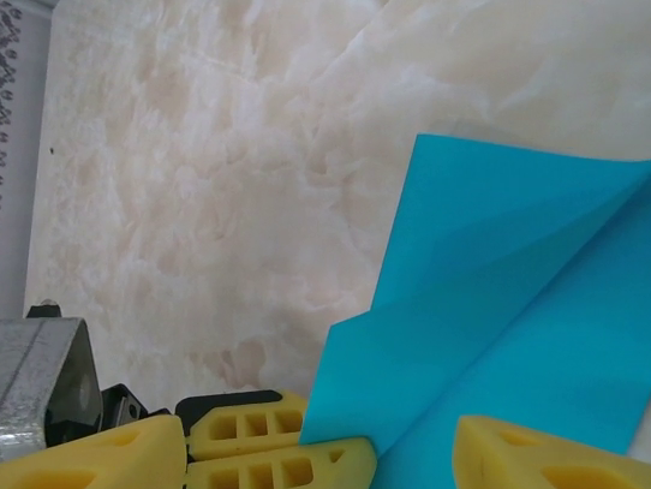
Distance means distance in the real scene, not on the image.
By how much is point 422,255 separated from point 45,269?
20.37 inches

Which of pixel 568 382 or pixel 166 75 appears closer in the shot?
pixel 568 382

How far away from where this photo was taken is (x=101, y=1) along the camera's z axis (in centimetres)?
49.0

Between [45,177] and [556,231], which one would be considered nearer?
[556,231]

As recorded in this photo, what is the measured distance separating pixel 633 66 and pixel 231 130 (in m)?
0.204

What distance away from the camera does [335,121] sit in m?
0.216

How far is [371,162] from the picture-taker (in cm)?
19.8

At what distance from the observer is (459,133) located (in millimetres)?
170

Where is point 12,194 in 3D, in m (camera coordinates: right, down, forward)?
(-0.411, -0.066, 0.611)

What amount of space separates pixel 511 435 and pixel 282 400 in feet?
0.345

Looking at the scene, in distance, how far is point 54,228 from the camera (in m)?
0.526

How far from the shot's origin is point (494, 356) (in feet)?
0.489

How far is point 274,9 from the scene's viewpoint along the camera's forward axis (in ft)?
0.857

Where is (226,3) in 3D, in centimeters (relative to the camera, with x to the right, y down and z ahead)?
(-6.3, -15.2, 30.0)

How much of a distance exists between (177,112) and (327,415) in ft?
0.836

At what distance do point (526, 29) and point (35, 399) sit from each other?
6.88 inches

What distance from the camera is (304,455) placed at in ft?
0.502

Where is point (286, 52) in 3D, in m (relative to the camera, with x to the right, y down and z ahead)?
(-0.020, -0.100, 0.249)

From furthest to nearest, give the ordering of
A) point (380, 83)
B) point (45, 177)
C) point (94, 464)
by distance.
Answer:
point (45, 177) → point (380, 83) → point (94, 464)

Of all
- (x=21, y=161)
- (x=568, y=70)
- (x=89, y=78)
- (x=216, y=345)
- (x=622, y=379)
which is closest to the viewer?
(x=622, y=379)

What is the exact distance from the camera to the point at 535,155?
149 millimetres

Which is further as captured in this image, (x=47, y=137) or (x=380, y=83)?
(x=47, y=137)

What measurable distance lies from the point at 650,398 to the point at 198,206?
0.814 feet
